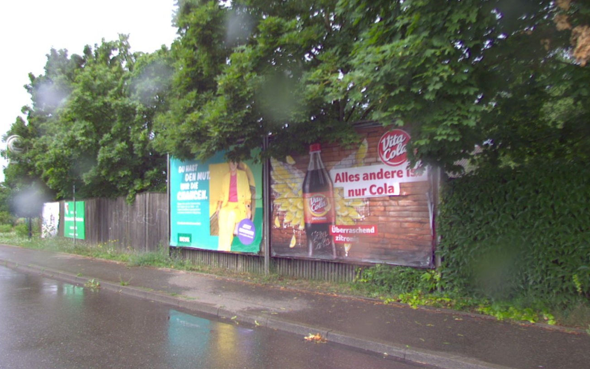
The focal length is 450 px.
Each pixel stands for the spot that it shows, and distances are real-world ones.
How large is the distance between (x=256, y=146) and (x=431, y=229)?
3.29 m

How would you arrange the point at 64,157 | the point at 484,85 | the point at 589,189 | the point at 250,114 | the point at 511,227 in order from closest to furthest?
the point at 484,85 → the point at 589,189 → the point at 511,227 → the point at 250,114 → the point at 64,157

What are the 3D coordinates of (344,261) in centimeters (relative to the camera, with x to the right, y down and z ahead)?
(94, 143, 873)

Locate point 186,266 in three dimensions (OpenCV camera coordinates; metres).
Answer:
(-2.65, 1.95, 10.77)

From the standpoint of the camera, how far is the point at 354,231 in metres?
8.62

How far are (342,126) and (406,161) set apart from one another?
1.24m

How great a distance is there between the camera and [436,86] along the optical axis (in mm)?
4641

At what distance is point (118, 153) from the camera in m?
13.7

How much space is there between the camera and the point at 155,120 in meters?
13.9

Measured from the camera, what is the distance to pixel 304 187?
9.30 m

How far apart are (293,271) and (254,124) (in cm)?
347

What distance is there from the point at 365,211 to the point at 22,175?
62.4ft

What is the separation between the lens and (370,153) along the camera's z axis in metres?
8.46

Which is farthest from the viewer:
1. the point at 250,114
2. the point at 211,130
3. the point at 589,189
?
the point at 250,114

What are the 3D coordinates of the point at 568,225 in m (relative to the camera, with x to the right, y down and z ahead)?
(3.66, 0.55, 6.54)

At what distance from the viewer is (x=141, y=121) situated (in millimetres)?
13696

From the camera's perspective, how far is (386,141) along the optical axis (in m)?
8.26

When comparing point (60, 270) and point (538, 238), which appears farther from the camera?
point (60, 270)

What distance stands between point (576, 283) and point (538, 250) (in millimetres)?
588

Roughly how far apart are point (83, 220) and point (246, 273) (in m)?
10.00

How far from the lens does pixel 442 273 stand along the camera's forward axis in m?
7.45

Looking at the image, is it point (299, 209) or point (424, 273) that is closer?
point (424, 273)

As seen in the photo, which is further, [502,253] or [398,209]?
[398,209]
